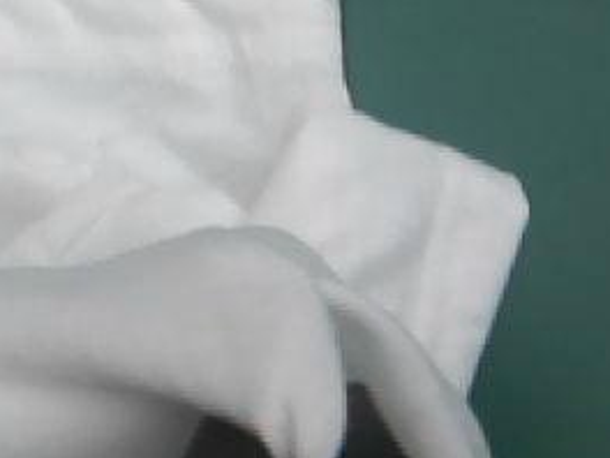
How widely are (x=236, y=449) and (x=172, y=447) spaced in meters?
0.041

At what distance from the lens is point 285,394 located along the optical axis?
112 millimetres

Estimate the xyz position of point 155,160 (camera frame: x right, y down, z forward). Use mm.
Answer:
(-31, -14, 239)

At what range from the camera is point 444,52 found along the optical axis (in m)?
0.244

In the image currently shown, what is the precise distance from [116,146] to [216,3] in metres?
0.037

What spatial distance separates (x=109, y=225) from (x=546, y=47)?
0.327 feet

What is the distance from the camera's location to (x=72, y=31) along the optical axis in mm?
243

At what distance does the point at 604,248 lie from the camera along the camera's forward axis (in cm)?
24.0

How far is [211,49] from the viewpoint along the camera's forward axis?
9.47 inches

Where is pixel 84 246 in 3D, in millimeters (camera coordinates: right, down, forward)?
(-46, 4, 237)

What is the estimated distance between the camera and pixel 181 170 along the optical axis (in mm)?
238

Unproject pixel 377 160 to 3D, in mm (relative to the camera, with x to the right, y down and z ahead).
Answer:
(15, -14, 234)

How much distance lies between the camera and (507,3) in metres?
0.244

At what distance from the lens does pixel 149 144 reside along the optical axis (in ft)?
0.786

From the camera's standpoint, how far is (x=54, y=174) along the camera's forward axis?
23.9 centimetres
